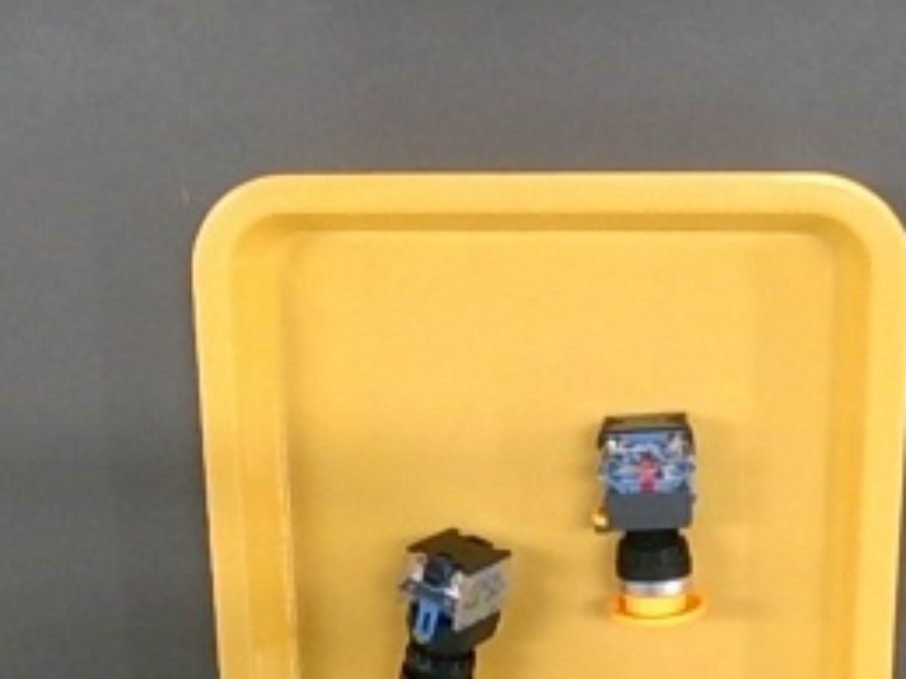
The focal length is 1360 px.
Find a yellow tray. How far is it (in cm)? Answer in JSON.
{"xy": [418, 341], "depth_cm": 53.6}
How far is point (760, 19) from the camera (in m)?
0.496
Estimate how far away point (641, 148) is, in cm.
51.1
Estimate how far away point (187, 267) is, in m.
0.543
